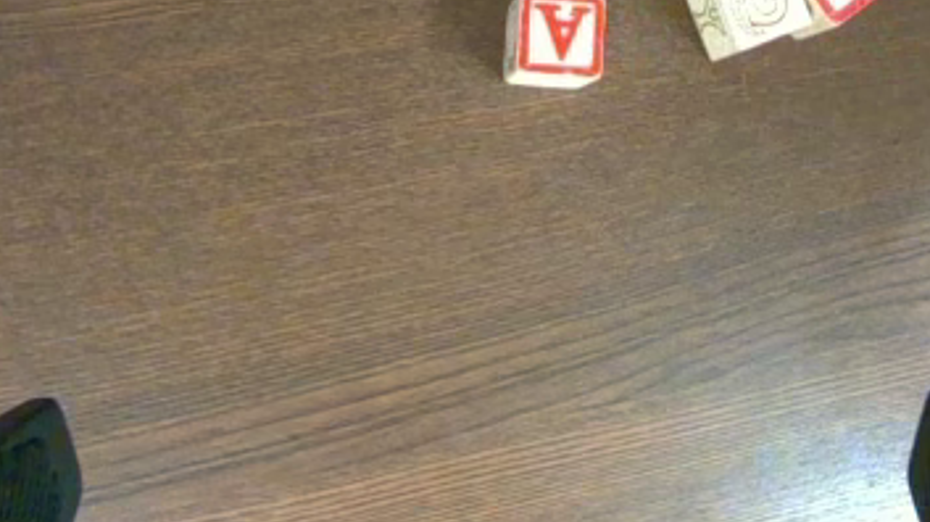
### Is the red-edged block at 559,17 on the gripper's right or left side?
right

### How far forward is the red-edged block at 559,17, measured from the fingertips along where the gripper points? Use inches. Number only.
8.3

